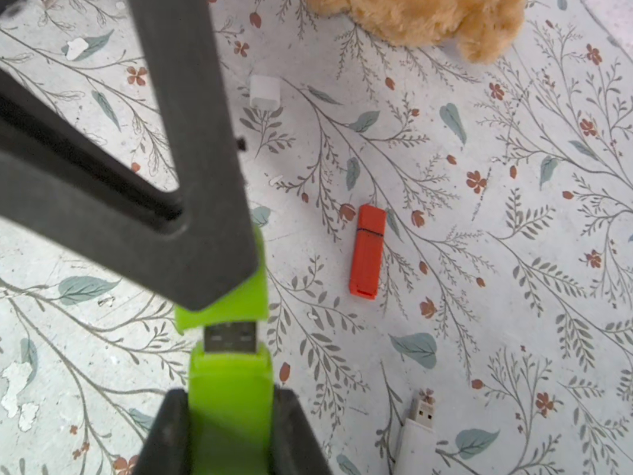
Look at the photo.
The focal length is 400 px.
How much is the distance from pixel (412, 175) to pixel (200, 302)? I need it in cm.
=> My estimate is 25.7 centimeters.
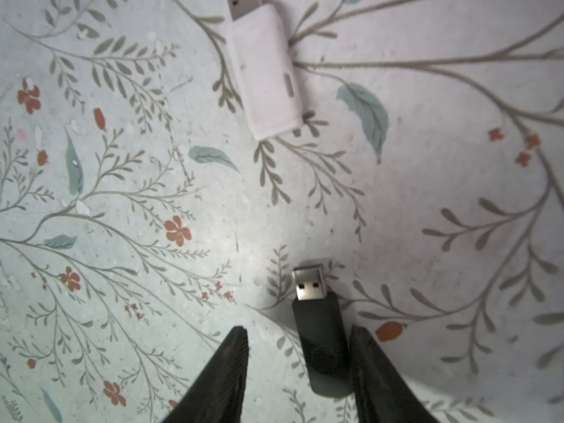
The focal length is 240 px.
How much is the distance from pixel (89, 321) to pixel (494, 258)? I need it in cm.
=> My estimate is 21.2 centimeters.
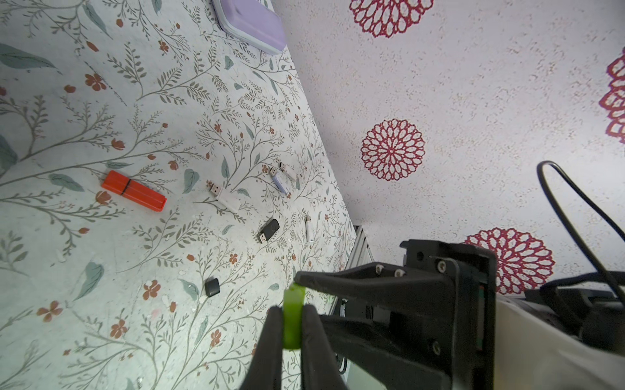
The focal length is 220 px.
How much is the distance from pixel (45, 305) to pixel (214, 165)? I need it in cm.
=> My estimate is 20.2 centimeters.
